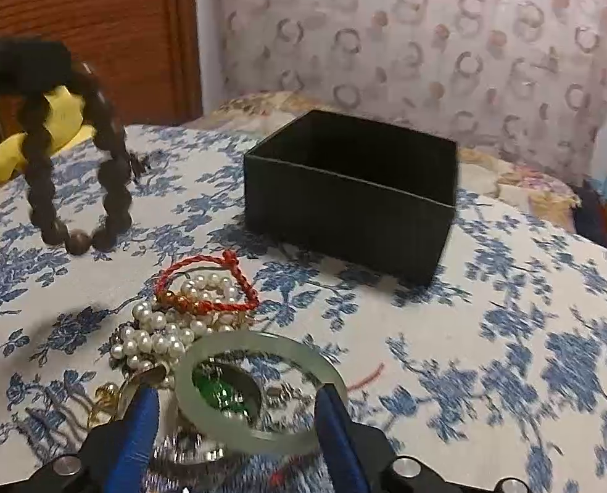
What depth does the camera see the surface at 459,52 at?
167.7 cm.
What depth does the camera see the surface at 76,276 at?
21.3 cm.
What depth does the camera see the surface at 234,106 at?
133.2 cm.
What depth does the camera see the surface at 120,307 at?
19.4 cm.
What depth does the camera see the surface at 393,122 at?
201.2 cm.
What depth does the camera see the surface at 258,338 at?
17.9 cm.
